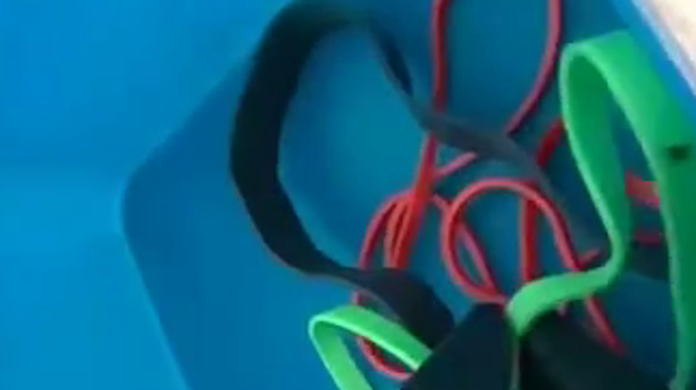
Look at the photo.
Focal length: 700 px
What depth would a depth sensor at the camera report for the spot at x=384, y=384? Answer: 0.164m
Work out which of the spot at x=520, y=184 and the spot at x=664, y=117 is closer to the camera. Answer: The spot at x=664, y=117
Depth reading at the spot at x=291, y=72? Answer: 0.182m
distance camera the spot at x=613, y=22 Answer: 0.130m
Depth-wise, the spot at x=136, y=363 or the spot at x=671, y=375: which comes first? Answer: The spot at x=671, y=375
